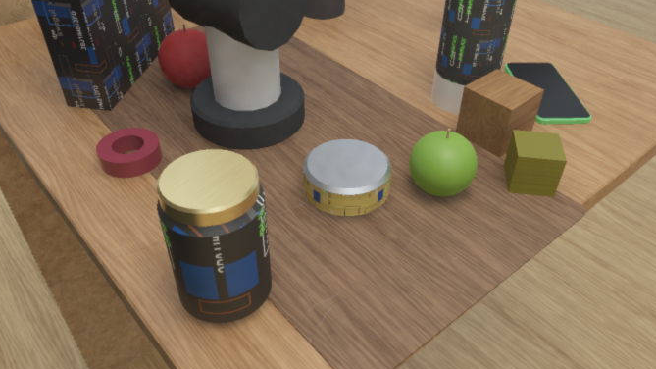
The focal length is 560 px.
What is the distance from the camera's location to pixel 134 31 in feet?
2.284

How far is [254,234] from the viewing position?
15.31 inches

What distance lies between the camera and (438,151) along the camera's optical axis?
20.20 inches

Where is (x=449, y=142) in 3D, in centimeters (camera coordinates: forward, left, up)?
(51.7, -11.4, 3.9)

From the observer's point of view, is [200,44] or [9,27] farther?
[9,27]

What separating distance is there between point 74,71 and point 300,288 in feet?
1.239

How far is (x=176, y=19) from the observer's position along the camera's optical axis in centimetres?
86.5

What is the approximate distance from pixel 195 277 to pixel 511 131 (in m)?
0.367

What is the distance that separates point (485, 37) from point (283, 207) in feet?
0.946

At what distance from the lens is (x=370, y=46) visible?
80.4 centimetres

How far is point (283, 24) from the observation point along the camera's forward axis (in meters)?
0.550

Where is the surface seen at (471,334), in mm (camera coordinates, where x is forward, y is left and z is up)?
(1511, -392, -410)

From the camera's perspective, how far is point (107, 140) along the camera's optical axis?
584 millimetres

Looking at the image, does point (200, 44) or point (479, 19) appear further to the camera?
point (200, 44)

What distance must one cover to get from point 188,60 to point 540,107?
42.3 cm

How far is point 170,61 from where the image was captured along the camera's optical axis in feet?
2.168

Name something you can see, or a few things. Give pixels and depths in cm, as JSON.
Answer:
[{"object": "block", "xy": [534, 163], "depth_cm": 52.8}, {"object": "phone", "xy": [555, 93], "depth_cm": 69.3}, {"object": "jar", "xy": [216, 234], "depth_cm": 36.8}, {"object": "can", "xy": [346, 178], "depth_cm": 51.5}]

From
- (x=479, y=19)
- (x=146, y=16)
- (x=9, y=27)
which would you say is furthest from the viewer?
(x=9, y=27)
